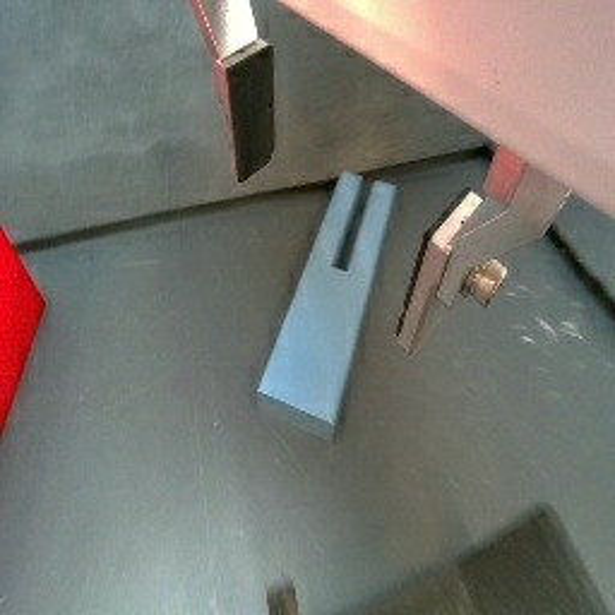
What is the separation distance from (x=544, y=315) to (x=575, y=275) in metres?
0.04

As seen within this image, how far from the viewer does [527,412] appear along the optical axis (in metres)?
0.20

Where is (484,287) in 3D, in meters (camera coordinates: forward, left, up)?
(0.108, -0.053, 0.005)

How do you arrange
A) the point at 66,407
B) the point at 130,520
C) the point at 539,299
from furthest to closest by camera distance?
the point at 539,299
the point at 66,407
the point at 130,520

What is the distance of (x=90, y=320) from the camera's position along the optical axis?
22.6 cm

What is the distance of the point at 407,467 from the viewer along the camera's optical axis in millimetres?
183

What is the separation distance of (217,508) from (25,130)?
223mm

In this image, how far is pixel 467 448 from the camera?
7.37 inches

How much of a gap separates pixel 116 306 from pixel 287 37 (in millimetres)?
182

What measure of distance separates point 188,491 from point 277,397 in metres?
0.05

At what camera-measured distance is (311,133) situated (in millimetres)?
278

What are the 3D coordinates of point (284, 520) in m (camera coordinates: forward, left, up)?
(0.170, 0.007, -0.072)

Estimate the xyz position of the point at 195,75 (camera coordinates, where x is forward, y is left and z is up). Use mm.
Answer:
(259, 72, 122)

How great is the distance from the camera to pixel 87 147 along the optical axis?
0.825 ft

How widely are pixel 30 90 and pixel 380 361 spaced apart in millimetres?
257

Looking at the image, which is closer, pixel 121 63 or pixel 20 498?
pixel 20 498

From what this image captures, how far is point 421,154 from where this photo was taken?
297mm

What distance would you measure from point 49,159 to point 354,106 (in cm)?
21.4

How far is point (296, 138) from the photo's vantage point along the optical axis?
0.28 metres

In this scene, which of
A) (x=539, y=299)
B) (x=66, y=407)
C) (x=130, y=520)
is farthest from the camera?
(x=539, y=299)

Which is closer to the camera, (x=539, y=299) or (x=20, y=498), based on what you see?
(x=20, y=498)

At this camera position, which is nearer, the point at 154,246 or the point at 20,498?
the point at 20,498

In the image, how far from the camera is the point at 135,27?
24.9 centimetres
